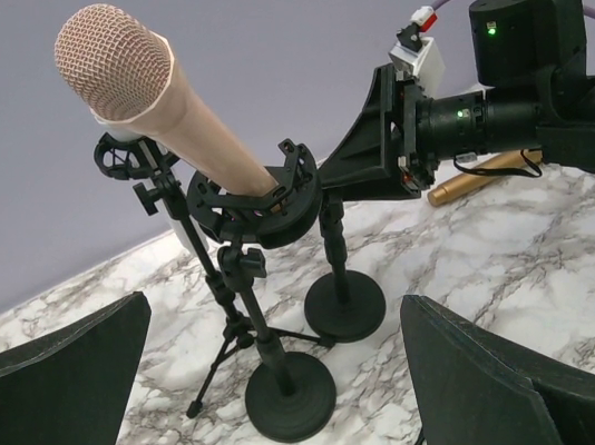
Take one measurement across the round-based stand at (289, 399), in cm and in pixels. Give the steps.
Physical size ≈ 10.7 cm
Opposite edges: (249, 418), (332, 379)
Size in the image = √((332 - 249)² + (418 - 379)²) = 92 px
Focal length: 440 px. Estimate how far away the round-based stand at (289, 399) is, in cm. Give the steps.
Distance from the camera = focal length × physical size / size in the image = 440 × 10.7 / 92 = 51.2 cm
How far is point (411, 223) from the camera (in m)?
0.68
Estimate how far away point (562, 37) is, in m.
0.30
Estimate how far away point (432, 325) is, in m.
0.12
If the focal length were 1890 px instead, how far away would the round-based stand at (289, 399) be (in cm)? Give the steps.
Distance from the camera = focal length × physical size / size in the image = 1890 × 10.7 / 92 = 219.8 cm
